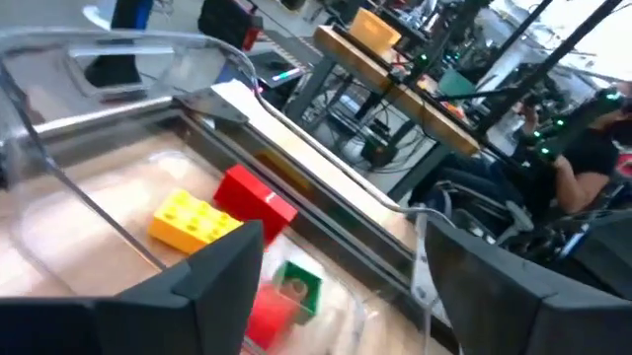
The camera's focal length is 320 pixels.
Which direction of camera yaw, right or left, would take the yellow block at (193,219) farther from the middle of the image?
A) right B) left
A)
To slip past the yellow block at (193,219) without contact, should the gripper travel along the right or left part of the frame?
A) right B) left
A)
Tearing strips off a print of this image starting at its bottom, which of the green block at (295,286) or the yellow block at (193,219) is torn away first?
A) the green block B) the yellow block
A)
